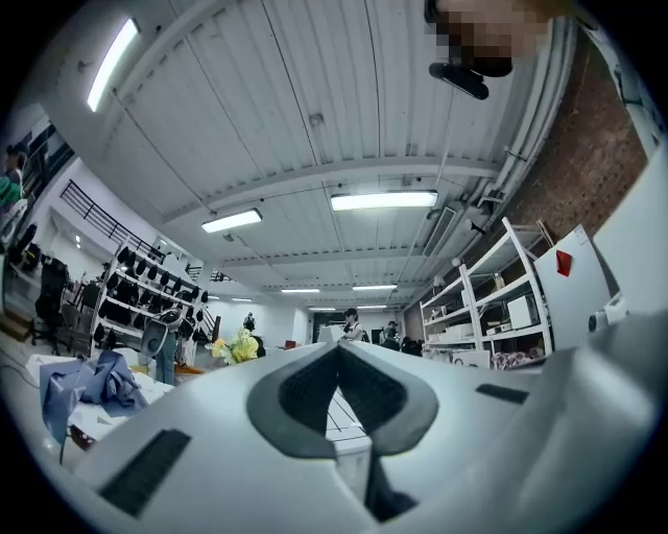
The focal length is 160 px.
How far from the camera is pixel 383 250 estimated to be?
10.460 ft

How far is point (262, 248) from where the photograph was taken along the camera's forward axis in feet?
10.866

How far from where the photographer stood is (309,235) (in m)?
2.890

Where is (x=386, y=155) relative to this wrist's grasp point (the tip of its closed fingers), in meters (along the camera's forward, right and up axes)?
(1.402, 0.566, 1.300)

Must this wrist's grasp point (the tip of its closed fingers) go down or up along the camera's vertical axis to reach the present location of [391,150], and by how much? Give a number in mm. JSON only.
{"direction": "up", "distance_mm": 1329}

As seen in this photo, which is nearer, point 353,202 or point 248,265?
point 353,202

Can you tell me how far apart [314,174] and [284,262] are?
2340 millimetres

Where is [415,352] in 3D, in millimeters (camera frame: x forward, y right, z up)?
(3391, 1996, -2126)

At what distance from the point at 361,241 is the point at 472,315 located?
2.190 metres

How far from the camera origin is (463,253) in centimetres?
254.5

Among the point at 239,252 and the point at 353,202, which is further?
the point at 239,252

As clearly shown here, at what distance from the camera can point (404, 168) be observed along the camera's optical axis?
1423 millimetres

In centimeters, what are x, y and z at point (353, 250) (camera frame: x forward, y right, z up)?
(330.8, 37.7, 33.6)

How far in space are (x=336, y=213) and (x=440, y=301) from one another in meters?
2.719

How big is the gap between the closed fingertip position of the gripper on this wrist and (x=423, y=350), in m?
4.459

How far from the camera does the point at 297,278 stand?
15.684 feet

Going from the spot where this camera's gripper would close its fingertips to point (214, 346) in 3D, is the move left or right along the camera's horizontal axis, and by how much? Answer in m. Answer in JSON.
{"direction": "left", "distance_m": 0.442}

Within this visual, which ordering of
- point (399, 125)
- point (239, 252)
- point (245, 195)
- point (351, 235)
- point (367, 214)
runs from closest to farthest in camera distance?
point (399, 125), point (245, 195), point (367, 214), point (351, 235), point (239, 252)

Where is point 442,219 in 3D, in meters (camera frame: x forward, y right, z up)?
(2.015, 1.566, 0.695)

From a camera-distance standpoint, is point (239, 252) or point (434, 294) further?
point (239, 252)

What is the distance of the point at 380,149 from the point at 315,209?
122.8 centimetres

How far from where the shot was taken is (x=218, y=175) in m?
1.673

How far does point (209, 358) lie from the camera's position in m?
3.554

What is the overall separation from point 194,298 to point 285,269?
2310 mm

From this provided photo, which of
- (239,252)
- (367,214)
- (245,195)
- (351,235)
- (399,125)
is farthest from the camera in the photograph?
(239,252)

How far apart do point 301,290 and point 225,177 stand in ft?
11.417

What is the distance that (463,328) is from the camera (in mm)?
1782
